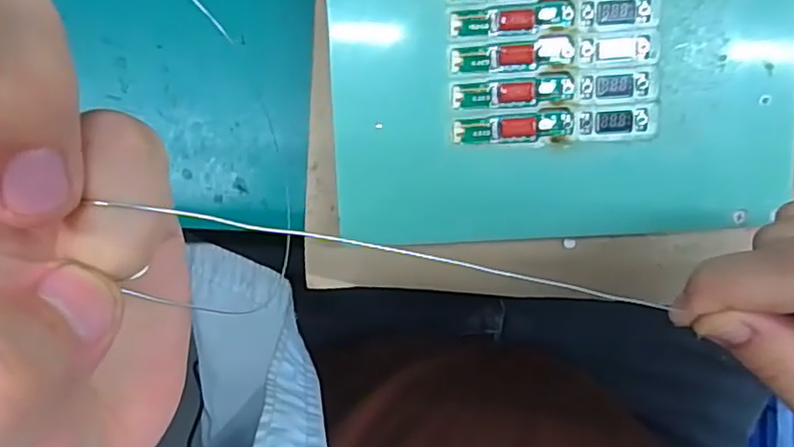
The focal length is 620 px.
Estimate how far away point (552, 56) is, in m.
0.294
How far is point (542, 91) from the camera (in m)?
0.295
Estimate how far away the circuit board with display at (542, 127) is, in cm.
30.0
